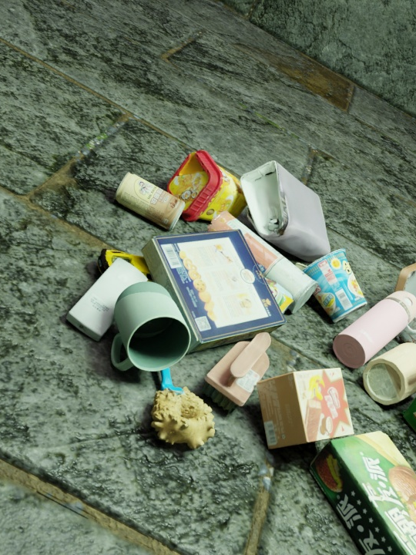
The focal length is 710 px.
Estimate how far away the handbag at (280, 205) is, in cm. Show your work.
Edge pixels: (274, 160), (304, 260)
Real span across the line of sight ≈ 20.1 cm
Span in the image = √((304 − 274)² + (260 − 160)²) = 104 px
Depth = focal length × real span / span in the image = 710 × 20.1 / 104 = 137.2 cm
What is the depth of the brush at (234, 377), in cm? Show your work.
Edge pixels: (270, 337), (210, 398)
Real span across the line of sight ≈ 12.1 cm
Span in the image = √((270 − 210)² + (398 − 337)²) = 86 px
Depth = focal length × real span / span in the image = 710 × 12.1 / 86 = 99.9 cm
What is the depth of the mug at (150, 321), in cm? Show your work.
Edge pixels: (150, 281), (150, 371)
Real span across the line of sight ≈ 11.8 cm
Span in the image = 371 − 281 = 90 px
Depth = focal length × real span / span in the image = 710 × 11.8 / 90 = 93.1 cm
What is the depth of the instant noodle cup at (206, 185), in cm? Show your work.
Edge pixels: (180, 165), (238, 215)
Real span across the line of sight ≈ 14.6 cm
Span in the image = √((238 − 180)² + (215 − 165)²) = 77 px
Depth = focal length × real span / span in the image = 710 × 14.6 / 77 = 134.6 cm
